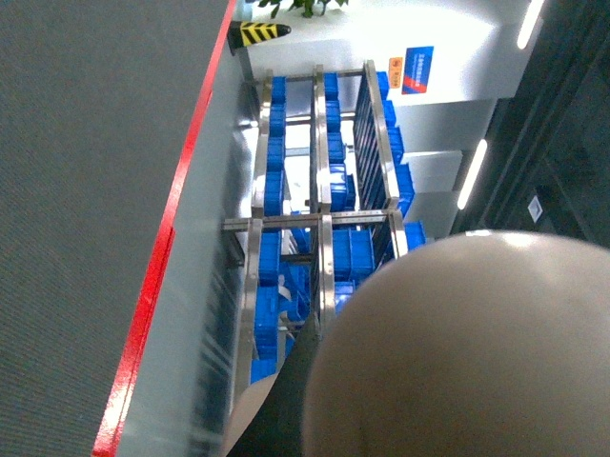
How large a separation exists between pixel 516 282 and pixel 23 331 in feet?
0.791

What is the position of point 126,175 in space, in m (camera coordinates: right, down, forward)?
(-0.158, -0.052, 0.320)

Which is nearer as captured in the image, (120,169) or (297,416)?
(297,416)

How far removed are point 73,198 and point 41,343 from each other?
9.4 centimetres

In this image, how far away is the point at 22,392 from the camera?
0.665ft

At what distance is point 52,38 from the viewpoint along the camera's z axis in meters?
0.250

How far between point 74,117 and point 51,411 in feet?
0.620

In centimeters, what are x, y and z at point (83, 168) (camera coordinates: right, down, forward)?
(-16.1, -4.8, 26.6)

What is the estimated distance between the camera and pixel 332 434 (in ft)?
0.245

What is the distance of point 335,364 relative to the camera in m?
0.080

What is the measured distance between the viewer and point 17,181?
21.1cm

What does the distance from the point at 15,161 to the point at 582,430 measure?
10.50 inches

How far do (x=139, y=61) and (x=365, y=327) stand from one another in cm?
38.3

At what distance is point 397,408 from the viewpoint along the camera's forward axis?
2.63 inches

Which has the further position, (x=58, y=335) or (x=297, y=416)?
(x=58, y=335)

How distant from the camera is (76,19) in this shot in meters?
0.275

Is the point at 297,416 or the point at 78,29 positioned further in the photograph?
the point at 78,29

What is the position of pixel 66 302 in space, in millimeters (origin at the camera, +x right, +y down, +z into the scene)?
(-155, 40, 238)

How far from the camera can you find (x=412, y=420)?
65 mm

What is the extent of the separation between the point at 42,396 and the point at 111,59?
258mm

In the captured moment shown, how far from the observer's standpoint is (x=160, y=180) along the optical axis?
1.257 feet

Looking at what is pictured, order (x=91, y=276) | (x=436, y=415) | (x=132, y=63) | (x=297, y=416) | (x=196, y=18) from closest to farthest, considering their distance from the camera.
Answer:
1. (x=436, y=415)
2. (x=297, y=416)
3. (x=91, y=276)
4. (x=132, y=63)
5. (x=196, y=18)

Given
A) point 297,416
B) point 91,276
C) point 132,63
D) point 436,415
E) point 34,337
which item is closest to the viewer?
point 436,415
